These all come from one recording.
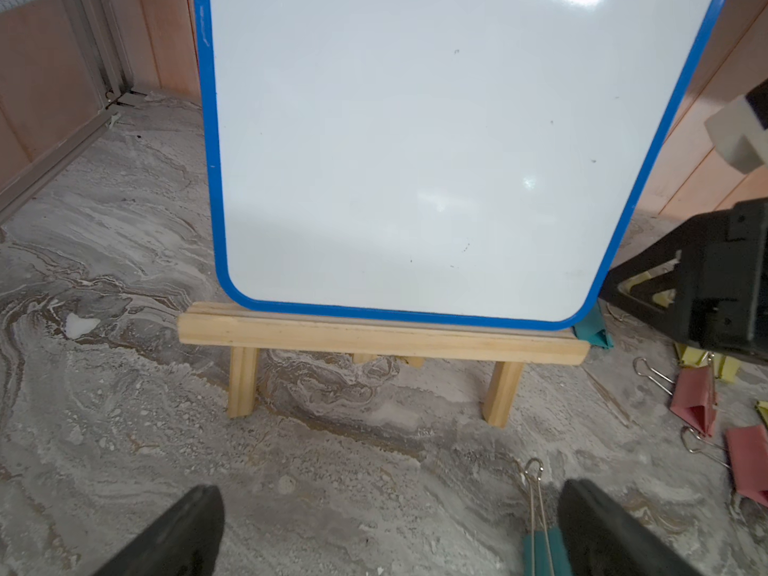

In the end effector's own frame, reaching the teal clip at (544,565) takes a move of 8.4 centimeters right, 12.6 centimeters down and 4.9 centimeters forward.
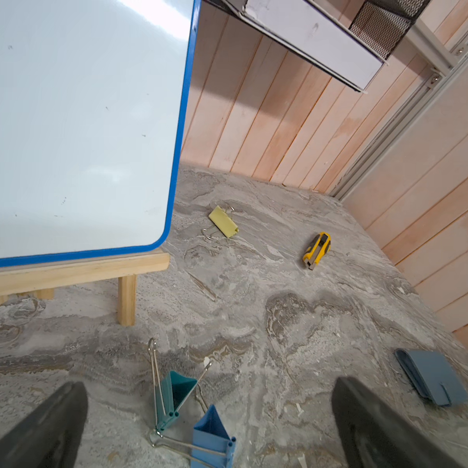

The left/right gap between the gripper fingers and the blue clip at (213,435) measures 0.3 centimeters right.
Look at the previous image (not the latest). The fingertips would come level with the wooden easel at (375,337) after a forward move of 9.3 centimeters.
